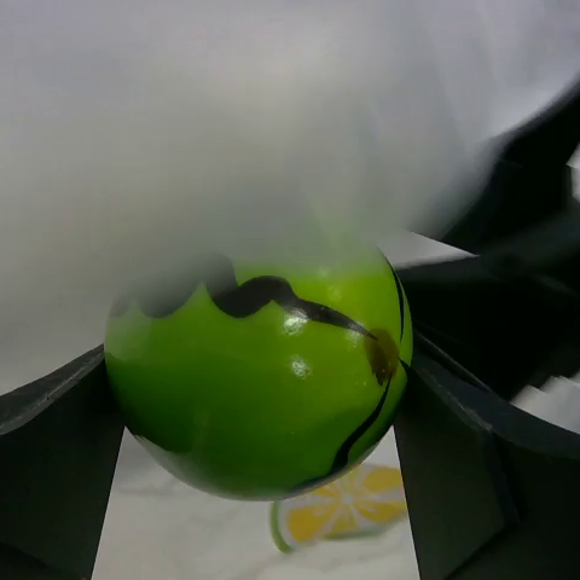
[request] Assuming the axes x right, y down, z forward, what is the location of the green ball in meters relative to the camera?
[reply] (-0.004, 0.016, 0.100)
